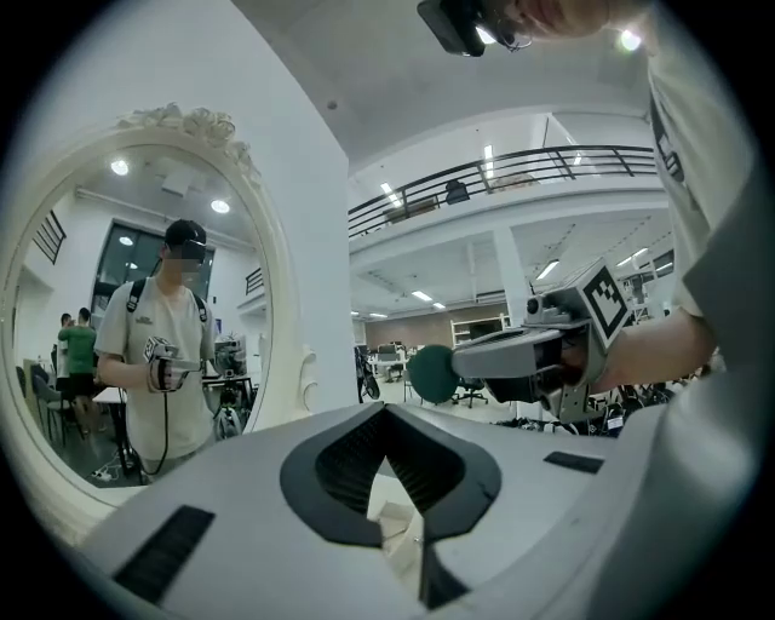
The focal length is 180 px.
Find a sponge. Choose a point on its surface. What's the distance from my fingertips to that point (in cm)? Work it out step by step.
Where the fingertips would meet: pixel (399, 392), depth ≈ 11.0 cm
Sponge: pixel (432, 373), depth ≈ 16.0 cm
Forward = object depth − fingertip depth = 16.0 − 11.0 = 5.0 cm
Right of the fingertips ≈ 3.4 cm
Down from the fingertips ≈ 0.6 cm
Straight-line distance = √(forward² + right² + down²) = √(5.0² + 3.4² + 0.6²) = 6.1 cm
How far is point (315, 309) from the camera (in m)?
0.422
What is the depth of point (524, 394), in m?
0.158
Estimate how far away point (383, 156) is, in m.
3.119
